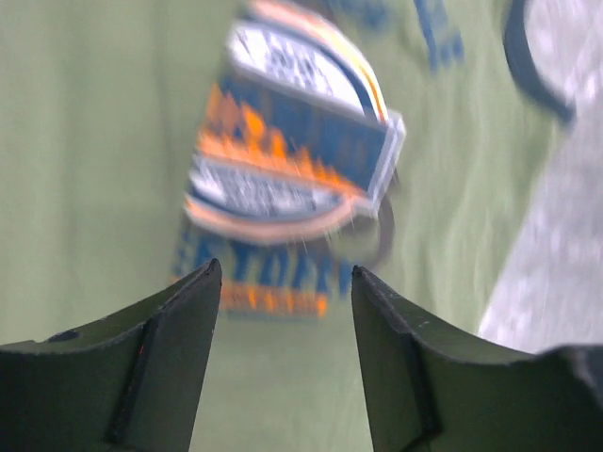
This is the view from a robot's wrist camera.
- Work out which of the chest graphic near (x=283, y=160) and the spot at pixel (x=544, y=74) is closer to the camera.
- the chest graphic near (x=283, y=160)
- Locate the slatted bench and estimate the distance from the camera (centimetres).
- I can't find the slatted bench in this picture.
